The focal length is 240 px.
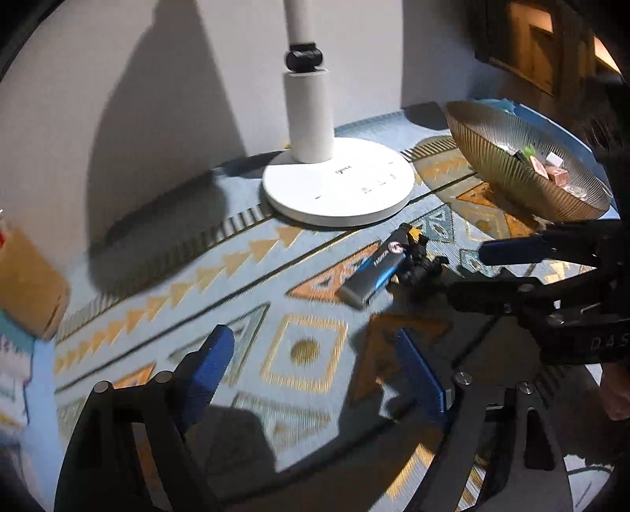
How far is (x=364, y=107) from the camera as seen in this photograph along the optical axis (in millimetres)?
303

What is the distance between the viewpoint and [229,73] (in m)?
0.191

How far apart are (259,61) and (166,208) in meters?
0.204

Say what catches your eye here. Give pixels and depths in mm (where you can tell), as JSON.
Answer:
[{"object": "ribbed golden bowl", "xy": [524, 173]}, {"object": "small black toy", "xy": [421, 268], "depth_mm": 148}]

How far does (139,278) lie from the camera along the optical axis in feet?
0.625

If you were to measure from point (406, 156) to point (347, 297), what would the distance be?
220 millimetres

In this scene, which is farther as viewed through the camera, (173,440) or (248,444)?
(248,444)

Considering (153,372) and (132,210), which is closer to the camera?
(153,372)

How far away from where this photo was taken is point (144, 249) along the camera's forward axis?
0.214 metres

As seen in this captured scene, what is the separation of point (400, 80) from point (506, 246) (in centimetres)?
32.6

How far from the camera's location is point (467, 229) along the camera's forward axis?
19.0 centimetres

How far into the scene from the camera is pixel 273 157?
0.937 feet

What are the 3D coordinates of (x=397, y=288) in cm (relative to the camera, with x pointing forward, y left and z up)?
(16.1, -5.9, -1.8)

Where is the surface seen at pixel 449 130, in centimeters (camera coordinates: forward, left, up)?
(33.4, -24.4, 23.5)

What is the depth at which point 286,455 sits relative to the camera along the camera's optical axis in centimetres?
10.2

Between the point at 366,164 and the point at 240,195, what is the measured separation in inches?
5.46

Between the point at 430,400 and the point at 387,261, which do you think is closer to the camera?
the point at 430,400

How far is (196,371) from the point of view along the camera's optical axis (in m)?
0.075
